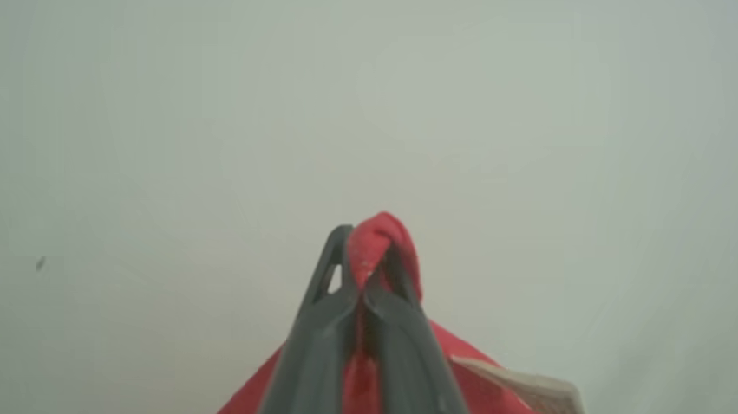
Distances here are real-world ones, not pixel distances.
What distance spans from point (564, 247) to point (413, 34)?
0.29 m

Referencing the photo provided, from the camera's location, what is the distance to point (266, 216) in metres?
0.32

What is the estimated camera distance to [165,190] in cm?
28.2

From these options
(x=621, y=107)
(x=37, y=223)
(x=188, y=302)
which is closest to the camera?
(x=37, y=223)

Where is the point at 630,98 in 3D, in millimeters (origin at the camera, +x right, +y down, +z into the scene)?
(273, -113, 456)

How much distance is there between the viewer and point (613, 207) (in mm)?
496

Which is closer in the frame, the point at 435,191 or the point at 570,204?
the point at 435,191

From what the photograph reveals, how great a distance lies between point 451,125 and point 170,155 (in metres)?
0.23

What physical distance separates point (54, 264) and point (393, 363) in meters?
0.28

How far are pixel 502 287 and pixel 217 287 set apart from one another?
28.9 cm

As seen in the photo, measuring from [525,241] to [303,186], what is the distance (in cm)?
24.7

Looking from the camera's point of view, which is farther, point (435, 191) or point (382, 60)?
point (435, 191)

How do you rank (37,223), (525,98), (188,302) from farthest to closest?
(525,98)
(188,302)
(37,223)

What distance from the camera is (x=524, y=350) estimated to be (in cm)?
48.8

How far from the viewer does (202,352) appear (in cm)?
32.4

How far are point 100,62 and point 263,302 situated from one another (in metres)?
0.20

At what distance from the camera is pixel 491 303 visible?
17.56 inches

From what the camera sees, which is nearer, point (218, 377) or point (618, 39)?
point (218, 377)

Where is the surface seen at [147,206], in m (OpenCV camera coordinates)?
(-0.150, 0.000, 0.279)

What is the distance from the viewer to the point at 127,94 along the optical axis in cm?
25.8

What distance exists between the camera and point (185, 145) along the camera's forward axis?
0.28 meters

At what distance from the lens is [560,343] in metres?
0.52

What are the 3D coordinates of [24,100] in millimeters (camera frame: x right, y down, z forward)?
(-200, -63, 231)
